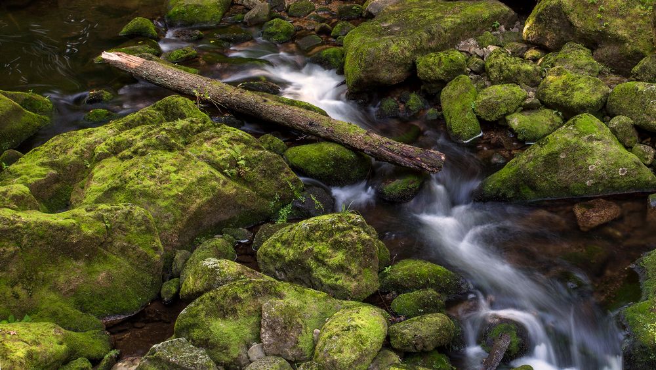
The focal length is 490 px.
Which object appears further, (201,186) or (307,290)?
(201,186)

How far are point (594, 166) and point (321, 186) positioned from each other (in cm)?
481

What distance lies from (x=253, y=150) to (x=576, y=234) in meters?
5.64

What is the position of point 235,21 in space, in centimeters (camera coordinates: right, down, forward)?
(-313, -554, 1645)

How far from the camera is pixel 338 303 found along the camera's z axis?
6.24 meters

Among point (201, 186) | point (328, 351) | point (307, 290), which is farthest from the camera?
point (201, 186)

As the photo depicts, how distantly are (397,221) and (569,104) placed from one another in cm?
417

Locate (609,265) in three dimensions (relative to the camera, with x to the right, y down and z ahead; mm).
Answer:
(4223, 1202, 7289)

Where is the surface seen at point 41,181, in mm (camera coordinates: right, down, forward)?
(-4598, -53, 7773)

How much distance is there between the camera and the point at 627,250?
24.5ft

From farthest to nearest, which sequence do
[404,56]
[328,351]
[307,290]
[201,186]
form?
[404,56], [201,186], [307,290], [328,351]

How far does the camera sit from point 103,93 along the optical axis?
1214 cm

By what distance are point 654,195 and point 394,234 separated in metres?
4.39

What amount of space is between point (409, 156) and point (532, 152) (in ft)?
7.04

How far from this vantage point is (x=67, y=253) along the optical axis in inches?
250

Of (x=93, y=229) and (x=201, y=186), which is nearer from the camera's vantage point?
(x=93, y=229)

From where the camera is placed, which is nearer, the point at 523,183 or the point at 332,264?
the point at 332,264

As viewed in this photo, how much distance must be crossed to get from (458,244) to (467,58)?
544 cm

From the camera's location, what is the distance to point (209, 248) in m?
7.32

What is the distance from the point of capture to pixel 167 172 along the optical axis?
25.6 ft

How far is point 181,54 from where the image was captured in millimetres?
13969

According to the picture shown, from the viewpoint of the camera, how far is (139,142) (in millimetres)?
8367

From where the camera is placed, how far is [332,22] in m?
15.8
